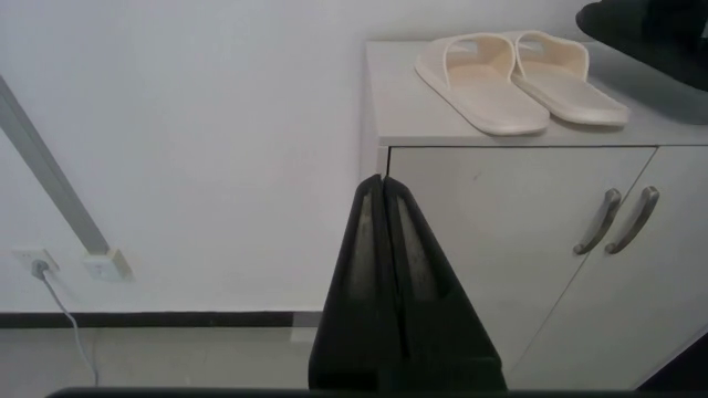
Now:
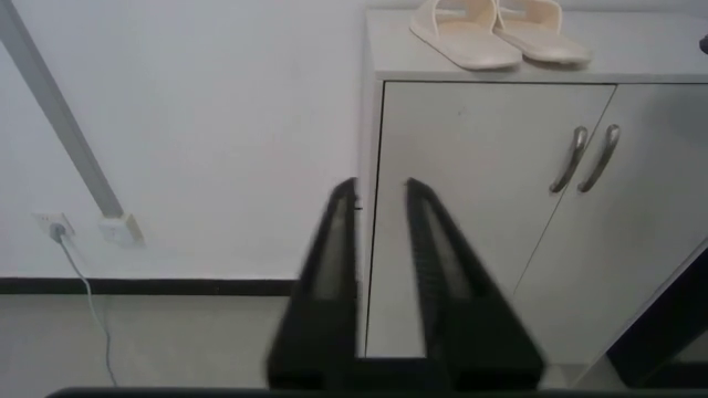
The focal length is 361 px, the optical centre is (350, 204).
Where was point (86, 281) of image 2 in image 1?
[70, 315]
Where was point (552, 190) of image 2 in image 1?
[577, 252]
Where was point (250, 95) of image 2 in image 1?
[241, 130]
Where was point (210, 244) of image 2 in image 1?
[202, 279]
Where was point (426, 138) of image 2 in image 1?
[437, 205]
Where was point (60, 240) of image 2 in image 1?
[42, 276]
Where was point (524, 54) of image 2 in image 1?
[552, 113]
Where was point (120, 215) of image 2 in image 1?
[105, 251]
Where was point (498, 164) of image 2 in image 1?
[517, 228]
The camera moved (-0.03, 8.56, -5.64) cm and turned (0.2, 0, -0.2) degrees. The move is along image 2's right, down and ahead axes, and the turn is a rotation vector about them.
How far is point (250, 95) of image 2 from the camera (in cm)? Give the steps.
Match in image 1: (241, 130)
Lens distortion: small
With the camera's turn undone = (241, 130) rotated by (-0.2, 0, 0.2) degrees = (241, 131)
Parallax in y = 131 - 95 = 36 px
Pixels from centre = 131 - 204 = -73 px
Depth = (focal length * move down - pixels from centre * move ahead) / parallax = (361 * 8.56 - (-73) * (-5.64)) / 36 = (3090.16 - 411.72) / 36 = 2678.44 / 36 = 74.4 cm
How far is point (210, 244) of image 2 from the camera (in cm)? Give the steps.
Match in image 1: (202, 279)
Lens distortion: small
With the camera's turn undone = (202, 279) rotated by (-0.2, 0, 0.2) degrees = (202, 280)
Parallax in y = 280 - 244 = 36 px
Pixels from centre = 280 - 204 = 76 px
Depth = (focal length * move down - pixels from centre * move ahead) / parallax = (361 * 8.56 - 76 * (-5.64)) / 36 = (3090.16 - (-428.64)) / 36 = 3518.8 / 36 = 97.7 cm
